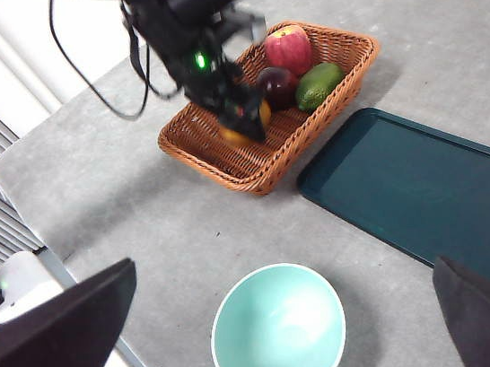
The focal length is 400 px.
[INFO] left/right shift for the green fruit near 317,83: 4.3 centimeters to the right
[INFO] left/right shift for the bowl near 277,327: 0.7 centimeters to the left
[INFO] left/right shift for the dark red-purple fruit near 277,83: 0.9 centimeters to the left
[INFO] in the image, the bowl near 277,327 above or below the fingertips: below
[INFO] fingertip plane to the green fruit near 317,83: 43.0 centimeters
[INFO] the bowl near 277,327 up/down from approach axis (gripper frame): 21.8 centimeters down
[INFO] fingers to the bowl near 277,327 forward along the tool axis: 21.8 centimeters
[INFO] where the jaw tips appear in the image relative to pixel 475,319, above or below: above
